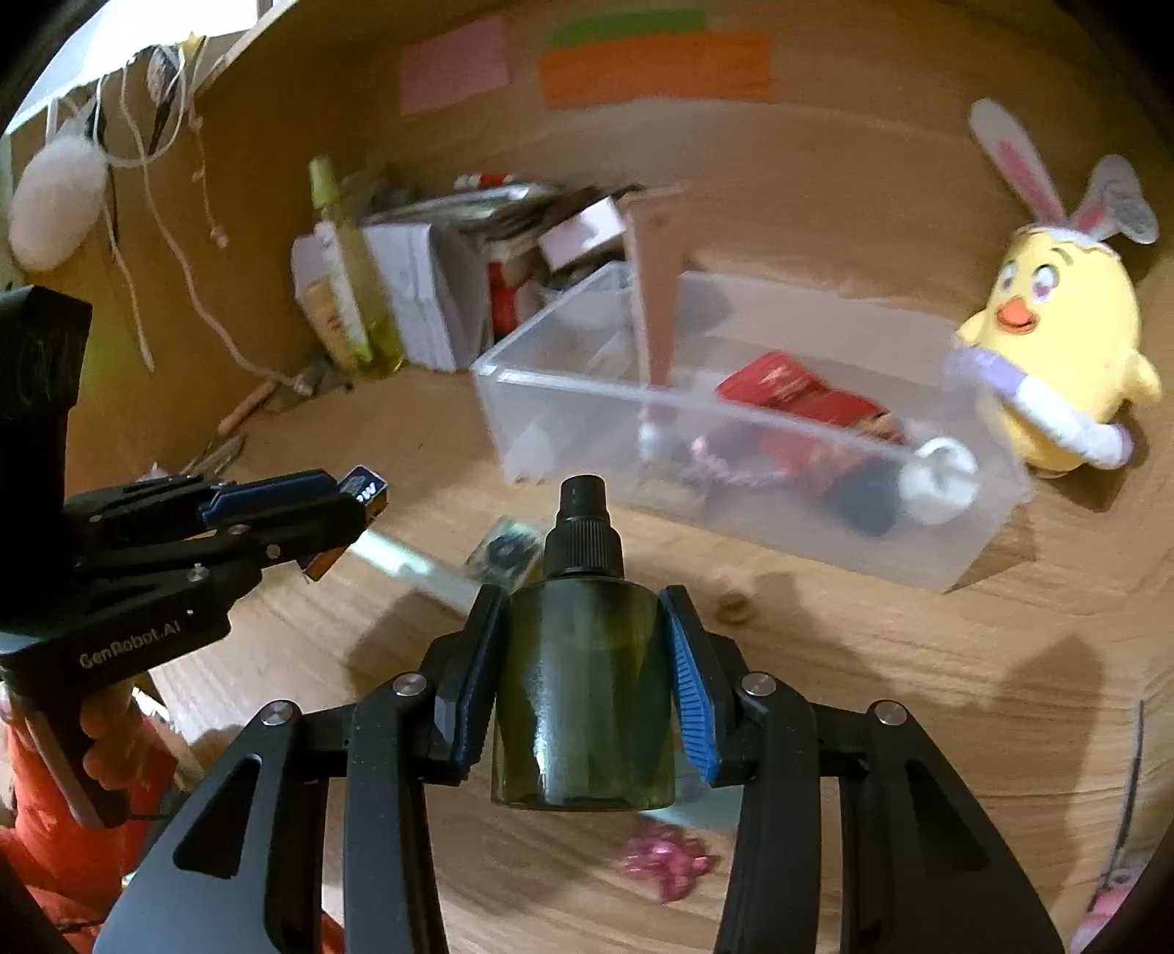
Given the box near (564,402) and the dark green spray bottle near (585,693), the farther one from the lens is the box.
The dark green spray bottle near (585,693) measures 3.6 centimeters across.
